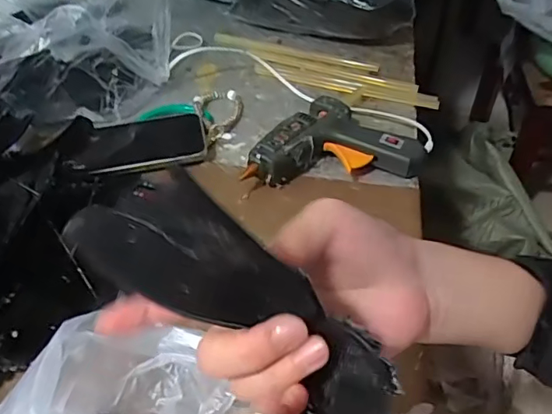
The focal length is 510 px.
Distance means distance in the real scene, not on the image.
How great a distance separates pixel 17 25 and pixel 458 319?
1.762 feet

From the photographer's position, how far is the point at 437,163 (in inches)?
46.66

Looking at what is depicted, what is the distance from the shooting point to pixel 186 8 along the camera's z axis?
935mm

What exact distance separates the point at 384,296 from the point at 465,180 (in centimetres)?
100.2

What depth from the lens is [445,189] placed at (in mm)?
1156

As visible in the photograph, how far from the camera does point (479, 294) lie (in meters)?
0.287

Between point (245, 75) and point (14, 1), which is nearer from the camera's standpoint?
point (14, 1)

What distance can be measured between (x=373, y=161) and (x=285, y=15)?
1.179ft

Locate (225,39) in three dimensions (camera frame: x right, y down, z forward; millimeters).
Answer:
(-80, -270, 822)

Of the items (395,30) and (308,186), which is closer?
(308,186)

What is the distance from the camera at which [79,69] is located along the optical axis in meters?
0.623

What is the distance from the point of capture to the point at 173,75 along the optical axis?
0.734m

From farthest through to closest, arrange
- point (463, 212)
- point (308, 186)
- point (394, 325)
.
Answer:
1. point (463, 212)
2. point (308, 186)
3. point (394, 325)

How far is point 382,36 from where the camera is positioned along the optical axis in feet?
2.638

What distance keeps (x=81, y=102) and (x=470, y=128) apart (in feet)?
3.370

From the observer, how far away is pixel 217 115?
2.185ft

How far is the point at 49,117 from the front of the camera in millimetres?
655

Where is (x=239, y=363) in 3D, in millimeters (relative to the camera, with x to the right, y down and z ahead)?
(-14, 63, 208)

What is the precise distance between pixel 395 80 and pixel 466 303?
0.516 m

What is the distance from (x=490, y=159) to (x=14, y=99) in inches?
40.32

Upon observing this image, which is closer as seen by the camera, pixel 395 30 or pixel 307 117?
pixel 307 117

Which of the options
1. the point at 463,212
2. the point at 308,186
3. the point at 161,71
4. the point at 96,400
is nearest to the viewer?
the point at 96,400

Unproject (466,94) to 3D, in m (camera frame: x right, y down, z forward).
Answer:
(0.652, -0.384, 1.678)
